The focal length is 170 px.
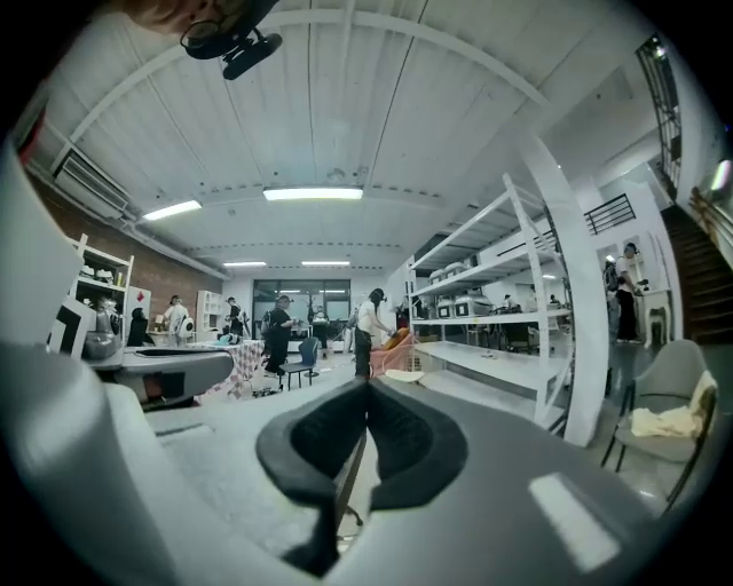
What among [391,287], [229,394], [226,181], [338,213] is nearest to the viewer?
[229,394]

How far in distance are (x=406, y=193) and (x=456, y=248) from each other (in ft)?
3.909

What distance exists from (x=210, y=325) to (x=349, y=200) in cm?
549.5

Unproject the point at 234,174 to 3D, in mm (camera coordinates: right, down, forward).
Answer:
(-1823, -1591, 1699)

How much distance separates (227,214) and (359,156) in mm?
2605

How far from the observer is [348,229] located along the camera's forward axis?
3.507m

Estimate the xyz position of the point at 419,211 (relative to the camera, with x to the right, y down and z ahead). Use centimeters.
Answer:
(92.4, -146.9, 289.3)

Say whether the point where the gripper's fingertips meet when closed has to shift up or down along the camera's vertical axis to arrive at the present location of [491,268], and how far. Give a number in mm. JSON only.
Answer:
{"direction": "up", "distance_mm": 245}

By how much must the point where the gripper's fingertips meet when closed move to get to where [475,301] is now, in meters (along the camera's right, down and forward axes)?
(1.127, 0.050, 1.525)

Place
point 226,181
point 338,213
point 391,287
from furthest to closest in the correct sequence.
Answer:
1. point 391,287
2. point 338,213
3. point 226,181

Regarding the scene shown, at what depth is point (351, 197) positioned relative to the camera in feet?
6.529

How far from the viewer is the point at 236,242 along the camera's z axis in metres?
3.492

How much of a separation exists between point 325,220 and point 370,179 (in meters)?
1.313

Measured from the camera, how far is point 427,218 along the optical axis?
9.991ft

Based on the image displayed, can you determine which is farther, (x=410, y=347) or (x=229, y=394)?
(x=410, y=347)

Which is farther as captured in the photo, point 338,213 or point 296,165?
point 338,213

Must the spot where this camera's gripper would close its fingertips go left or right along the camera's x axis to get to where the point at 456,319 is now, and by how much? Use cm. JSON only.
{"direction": "right", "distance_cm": 91.1}

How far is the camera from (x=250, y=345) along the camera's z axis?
1817 mm

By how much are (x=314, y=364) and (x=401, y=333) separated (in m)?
1.493

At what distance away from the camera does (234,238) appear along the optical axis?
10.946 ft

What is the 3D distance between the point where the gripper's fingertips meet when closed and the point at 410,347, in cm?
260.7

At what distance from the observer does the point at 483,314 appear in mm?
1609

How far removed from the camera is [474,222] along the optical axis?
1.353 meters

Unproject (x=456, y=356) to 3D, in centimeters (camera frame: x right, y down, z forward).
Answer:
(97.2, 72.1, 172.7)

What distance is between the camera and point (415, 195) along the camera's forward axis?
242.7 cm

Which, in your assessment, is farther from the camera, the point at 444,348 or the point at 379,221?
the point at 379,221

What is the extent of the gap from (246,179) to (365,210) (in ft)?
6.387
